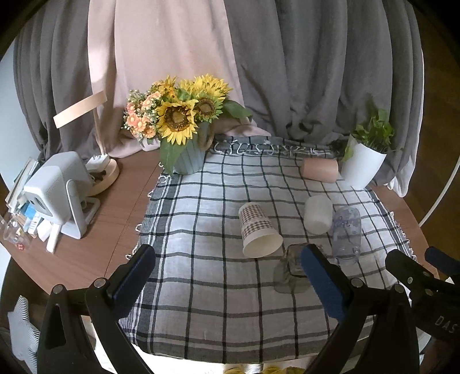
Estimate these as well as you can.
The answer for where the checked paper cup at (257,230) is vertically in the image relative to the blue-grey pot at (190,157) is down.
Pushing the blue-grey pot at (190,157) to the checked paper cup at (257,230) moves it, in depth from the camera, closer
